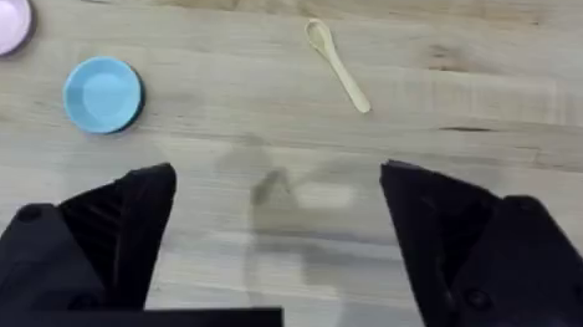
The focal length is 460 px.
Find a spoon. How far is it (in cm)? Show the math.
Pixel: (321, 39)
Opposite edges: (311, 20), (361, 112)
Size in the image = √((361 − 311)² + (112 − 20)²) = 105 px
Actual size ≈ 10.8 cm
Depth = focal length × actual size ÷ size in the image = 460 × 10.8 ÷ 105 = 47.3 cm
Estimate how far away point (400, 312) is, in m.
0.441
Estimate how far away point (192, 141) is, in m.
0.464
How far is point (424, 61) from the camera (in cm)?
46.4
